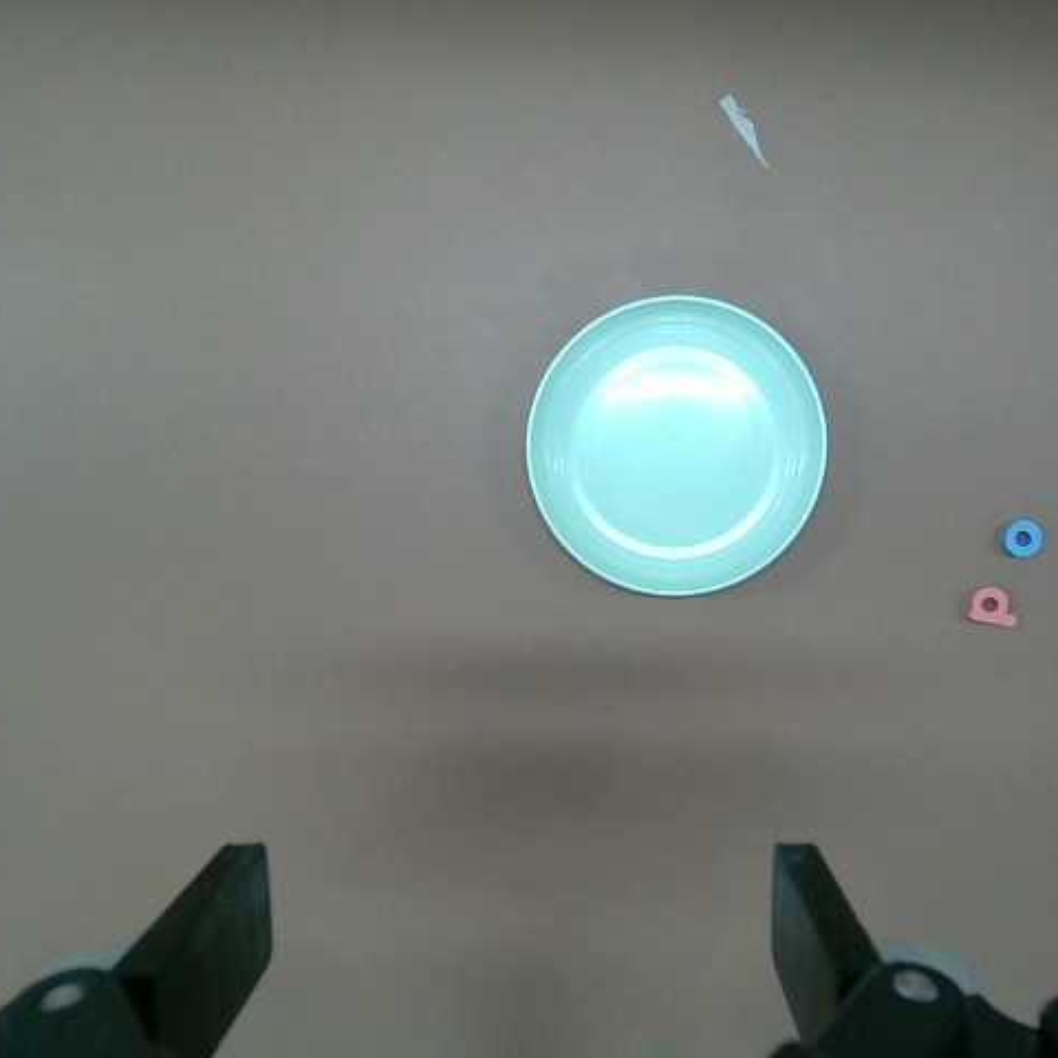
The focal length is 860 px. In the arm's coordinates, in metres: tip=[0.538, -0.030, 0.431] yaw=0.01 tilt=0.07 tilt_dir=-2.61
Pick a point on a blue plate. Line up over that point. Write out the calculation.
Blue plate: pixel (675, 428)
Where the gripper would land: (599, 555)
Gap right in the picture ≈ 0.053 m
Gap up in the picture ≈ 0.083 m
Picture right, in the arm's axes = (cos(yaw), sin(yaw)) = (cos(0.01), sin(0.01)) = (1.000, 0.010)
Picture up, in the arm's axes = (-sin(yaw), cos(yaw)) = (-0.010, 1.000)
Move = gap right × picture right + gap up × picture up = 0.053 × (1.000, 0.010) + 0.083 × (-0.010, 1.000) = (0.052, 0.084) m
Target = tip + move = (0.538, -0.030) + (0.052, 0.084) = (0.590, 0.054) m
Distance to move = √(0.052² + 0.084²) = 0.099 m
Lined up already (within 0.02 m)? 0.099 ≥ 0.02, so no
